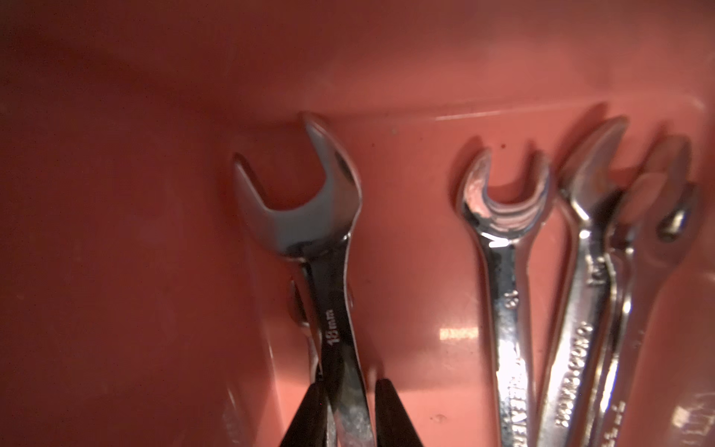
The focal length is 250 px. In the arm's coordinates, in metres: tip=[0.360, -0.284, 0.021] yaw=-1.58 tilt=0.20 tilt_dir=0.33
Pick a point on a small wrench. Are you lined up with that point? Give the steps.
Small wrench: at (505, 225)
Going straight down, the gripper lands at: (354, 374)
Offset right in the image ~ 0.045 m
Offset up in the image ~ 0.055 m
Image right, in the arm's axes = (cos(yaw), sin(yaw)) = (cos(-1.58), sin(-1.58)) = (-0.009, -1.000)
Image up, in the arm's axes = (-sin(yaw), cos(yaw)) = (1.000, -0.009)
Move = offset right * image right + offset up * image up = 0.045 * (-0.009, -1.000) + 0.055 * (1.000, -0.009) = (0.055, -0.045) m
Goal = tip + move = (0.360, -0.284) + (0.055, -0.045) = (0.415, -0.329) m
Length of the move = sqrt(0.055**2 + (-0.045)**2) = 0.071 m
Lined up (within 0.02 m)? 0.071 >= 0.02, so no
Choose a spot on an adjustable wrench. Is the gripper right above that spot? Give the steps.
Adjustable wrench: at (641, 235)
Going straight down, the gripper lands at: (354, 374)
Offset right in the image ~ 0.084 m
Offset up in the image ~ 0.054 m
Image right, in the arm's axes = (cos(yaw), sin(yaw)) = (cos(-1.58), sin(-1.58)) = (-0.009, -1.000)
Image up, in the arm's axes = (-sin(yaw), cos(yaw)) = (1.000, -0.009)
Move = offset right * image right + offset up * image up = 0.084 * (-0.009, -1.000) + 0.054 * (1.000, -0.009) = (0.053, -0.084) m
Goal = tip + move = (0.360, -0.284) + (0.053, -0.084) = (0.413, -0.368) m
Length of the move = sqrt(0.053**2 + (-0.084)**2) = 0.099 m
Lined up (within 0.02 m)? 0.099 >= 0.02, so no
